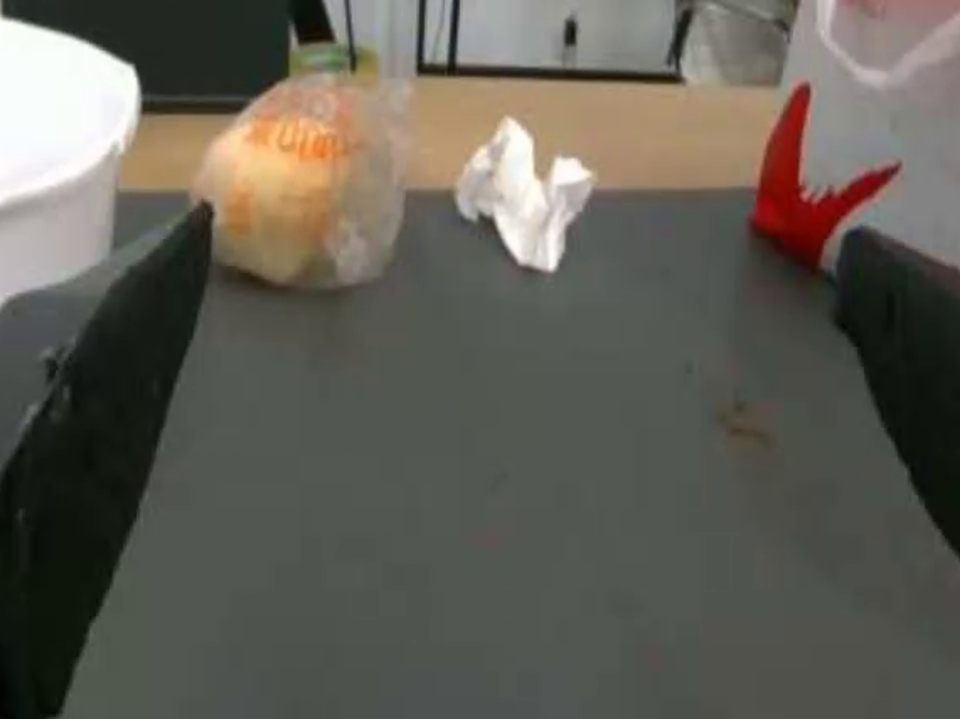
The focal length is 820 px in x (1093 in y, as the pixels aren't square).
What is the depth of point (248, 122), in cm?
38.8
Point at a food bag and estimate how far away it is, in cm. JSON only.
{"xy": [300, 179], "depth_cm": 38.2}
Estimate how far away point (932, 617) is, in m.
0.28
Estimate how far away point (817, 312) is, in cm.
45.6
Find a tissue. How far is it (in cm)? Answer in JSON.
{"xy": [501, 191], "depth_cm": 47.5}
